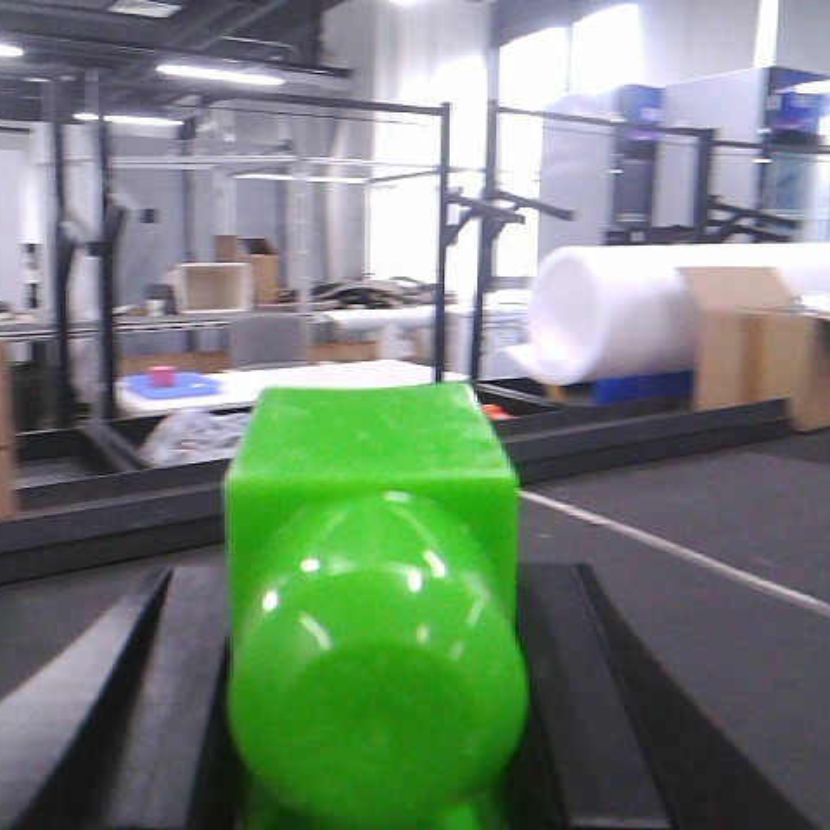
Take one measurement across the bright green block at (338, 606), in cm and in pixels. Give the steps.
Physical size ≈ 3.2 cm
Opposite edges: (231, 608), (516, 605)
Size in the image = sqrt((516 - 231)^2 + (608 - 605)^2) = 285 px
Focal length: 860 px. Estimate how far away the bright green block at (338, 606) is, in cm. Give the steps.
Distance = focal length * physical size / size in the image = 860 * 3.2 / 285 = 9.7 cm
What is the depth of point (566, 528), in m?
1.19
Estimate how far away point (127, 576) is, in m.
1.06
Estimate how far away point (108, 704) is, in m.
0.09
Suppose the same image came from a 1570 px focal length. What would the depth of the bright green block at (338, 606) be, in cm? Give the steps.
Distance = focal length * physical size / size in the image = 1570 * 3.2 / 285 = 17.6 cm
